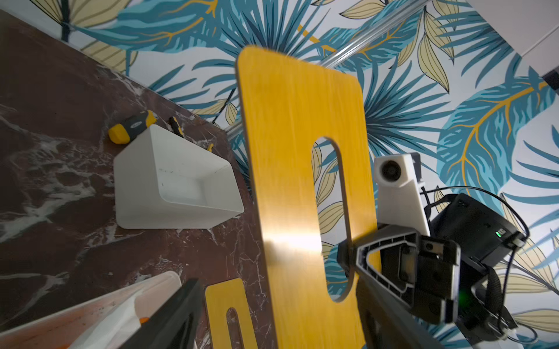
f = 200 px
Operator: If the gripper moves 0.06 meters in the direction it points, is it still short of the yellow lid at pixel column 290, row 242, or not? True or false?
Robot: false
